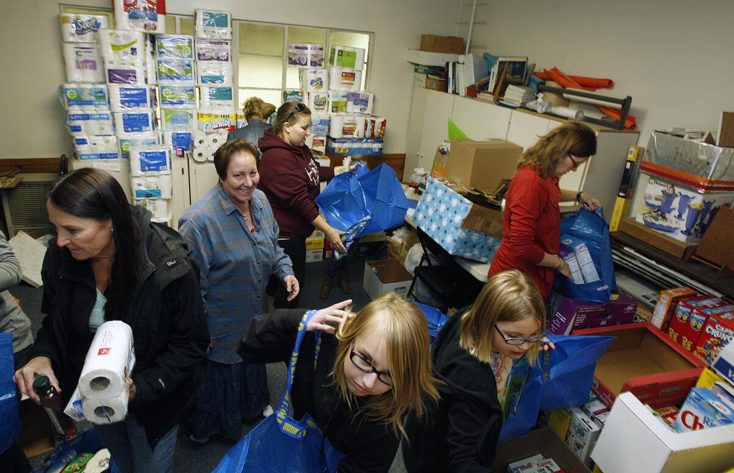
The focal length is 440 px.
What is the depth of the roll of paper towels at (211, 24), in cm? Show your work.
Edges: (195, 24), (231, 24)
True size ≈ 30.9 cm
Size in the image = 231 − 195 = 36 px
Depth = focal length × true size / size in the image = 440 × 30.9 / 36 = 377.7 cm
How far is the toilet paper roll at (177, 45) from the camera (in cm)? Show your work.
Edges: (155, 47), (194, 47)
True size ≈ 32.4 cm
Size in the image = 194 − 155 = 39 px
Depth = focal length × true size / size in the image = 440 × 32.4 / 39 = 365.5 cm
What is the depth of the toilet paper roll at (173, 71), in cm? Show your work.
Edges: (156, 71), (195, 72)
True size ≈ 32.9 cm
Size in the image = √((195 − 156)² + (72 − 71)²) = 39 px
Depth = focal length × true size / size in the image = 440 × 32.9 / 39 = 371.2 cm
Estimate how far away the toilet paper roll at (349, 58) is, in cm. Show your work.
Edges: (330, 55), (364, 60)
True size ≈ 34.4 cm
Size in the image = √((364 − 330)² + (60 − 55)²) = 34 px
Depth = focal length × true size / size in the image = 440 × 34.4 / 34 = 445.2 cm
